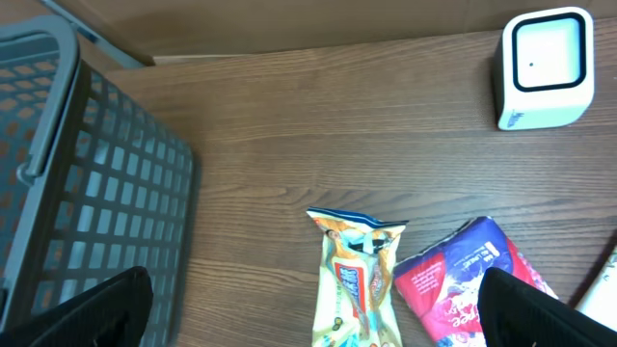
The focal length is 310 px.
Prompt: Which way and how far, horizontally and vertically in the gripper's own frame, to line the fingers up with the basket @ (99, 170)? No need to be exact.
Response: 9 in left, 3 in down

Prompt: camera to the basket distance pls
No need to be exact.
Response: About 13 in

